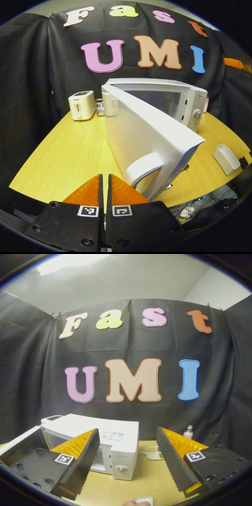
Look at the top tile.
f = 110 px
Could you estimate how far the white toaster near (81, 105) is from the camera? Tell me briefly. I'd estimate 0.553 metres.
How do pixel (27, 195) and the wooden table near (71, 154) compare, which is closer to the camera? Tell me briefly. Pixel (27, 195).
is the camera less than 0.3 metres away from pixel (161, 116)
Reply YES or NO. YES
